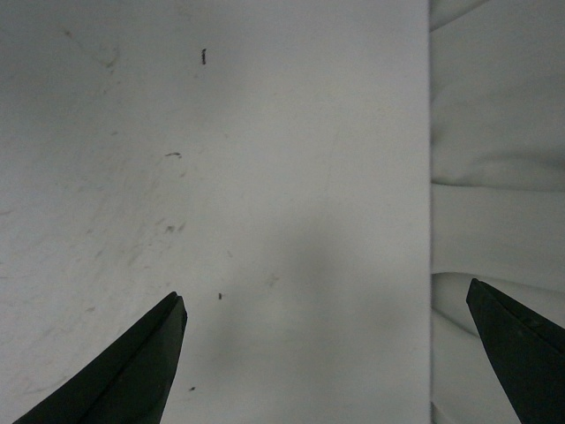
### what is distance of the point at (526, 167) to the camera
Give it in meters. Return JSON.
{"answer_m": 0.263}

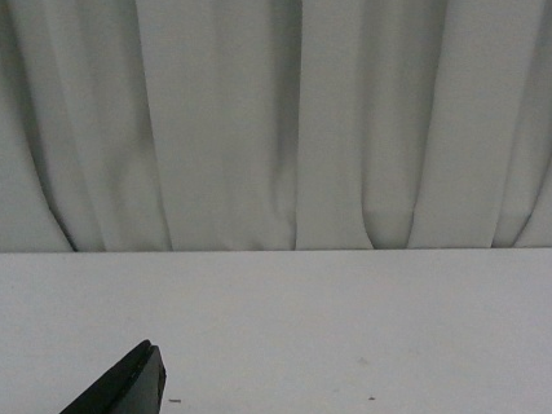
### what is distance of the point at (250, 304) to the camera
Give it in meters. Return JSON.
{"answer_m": 0.524}

